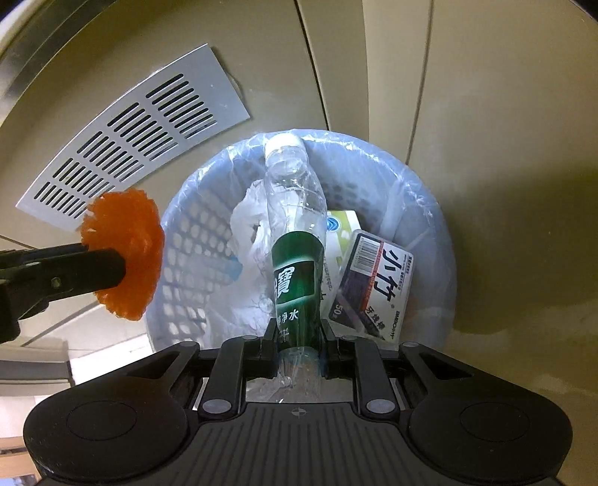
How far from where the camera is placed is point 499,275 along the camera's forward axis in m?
0.105

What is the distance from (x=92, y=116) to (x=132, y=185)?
0.296 feet

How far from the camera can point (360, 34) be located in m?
0.141

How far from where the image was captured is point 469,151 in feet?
0.318

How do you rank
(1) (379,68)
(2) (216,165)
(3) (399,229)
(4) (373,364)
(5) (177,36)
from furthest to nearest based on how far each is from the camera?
(2) (216,165)
(3) (399,229)
(1) (379,68)
(5) (177,36)
(4) (373,364)

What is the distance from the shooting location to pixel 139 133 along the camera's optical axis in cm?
17.2

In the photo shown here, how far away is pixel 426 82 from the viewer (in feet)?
0.340

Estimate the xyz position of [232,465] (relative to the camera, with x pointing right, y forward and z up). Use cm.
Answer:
(-1.1, 3.8, -3.8)

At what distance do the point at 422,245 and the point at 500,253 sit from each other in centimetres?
7.3

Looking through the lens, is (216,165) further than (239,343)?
Yes

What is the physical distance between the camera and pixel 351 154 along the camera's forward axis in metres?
0.193

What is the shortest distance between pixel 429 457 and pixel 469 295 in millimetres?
138

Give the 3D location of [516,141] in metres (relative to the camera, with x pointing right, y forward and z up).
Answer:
(0.071, 0.063, 0.036)

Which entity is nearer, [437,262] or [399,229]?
[437,262]

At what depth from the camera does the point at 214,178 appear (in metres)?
0.234

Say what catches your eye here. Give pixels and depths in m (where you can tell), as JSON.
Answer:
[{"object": "ball", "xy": [127, 255], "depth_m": 0.128}, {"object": "bin", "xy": [186, 243], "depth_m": 0.251}, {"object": "crushed clear plastic bottle", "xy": [295, 239]}]

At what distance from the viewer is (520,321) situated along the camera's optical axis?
0.300 ft

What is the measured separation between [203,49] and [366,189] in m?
0.154
